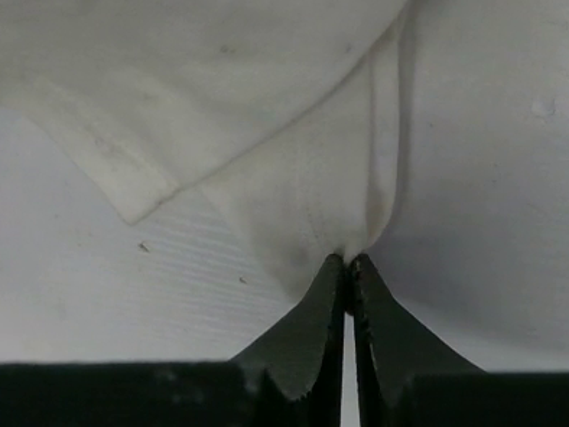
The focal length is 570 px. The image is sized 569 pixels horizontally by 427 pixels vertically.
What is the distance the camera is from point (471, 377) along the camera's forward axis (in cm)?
3.3

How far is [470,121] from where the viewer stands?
0.120 metres

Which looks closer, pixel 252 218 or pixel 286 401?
pixel 286 401

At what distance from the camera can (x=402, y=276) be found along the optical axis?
14.6 centimetres

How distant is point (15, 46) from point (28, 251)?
8.1 cm

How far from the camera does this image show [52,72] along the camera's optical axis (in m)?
0.140

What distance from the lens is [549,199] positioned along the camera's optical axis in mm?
122

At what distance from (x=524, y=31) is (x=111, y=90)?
94 millimetres

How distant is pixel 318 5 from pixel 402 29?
0.025 meters

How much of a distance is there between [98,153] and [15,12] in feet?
0.150

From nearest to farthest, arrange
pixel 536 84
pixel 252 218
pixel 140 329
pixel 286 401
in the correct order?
pixel 286 401
pixel 536 84
pixel 252 218
pixel 140 329

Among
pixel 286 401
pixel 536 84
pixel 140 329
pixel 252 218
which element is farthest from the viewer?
pixel 140 329

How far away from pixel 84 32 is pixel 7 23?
1.7cm

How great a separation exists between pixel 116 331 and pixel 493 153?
136 millimetres

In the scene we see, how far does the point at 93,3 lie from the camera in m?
0.109

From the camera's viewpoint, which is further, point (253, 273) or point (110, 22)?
point (253, 273)

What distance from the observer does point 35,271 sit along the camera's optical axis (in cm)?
19.6

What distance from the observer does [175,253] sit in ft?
0.559

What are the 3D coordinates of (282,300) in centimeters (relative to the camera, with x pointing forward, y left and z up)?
(16.5, 0.0, -2.5)

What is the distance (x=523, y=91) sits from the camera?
0.113 meters

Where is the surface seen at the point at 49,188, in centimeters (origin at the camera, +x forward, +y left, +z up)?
(17.5, 6.8, 0.8)

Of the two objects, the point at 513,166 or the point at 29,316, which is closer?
the point at 513,166

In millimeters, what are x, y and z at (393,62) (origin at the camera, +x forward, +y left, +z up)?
(118, -23, 32)
